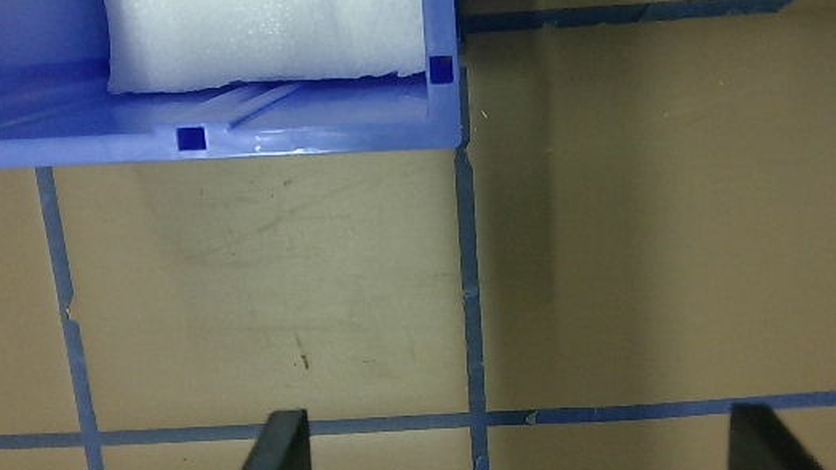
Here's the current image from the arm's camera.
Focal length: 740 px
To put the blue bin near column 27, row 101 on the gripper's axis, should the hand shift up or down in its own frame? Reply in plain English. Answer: Move up.
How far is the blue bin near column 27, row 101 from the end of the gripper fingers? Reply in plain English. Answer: It measures 271 millimetres.
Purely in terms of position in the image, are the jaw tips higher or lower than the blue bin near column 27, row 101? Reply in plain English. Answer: In the image, the jaw tips appear lower than the blue bin near column 27, row 101.
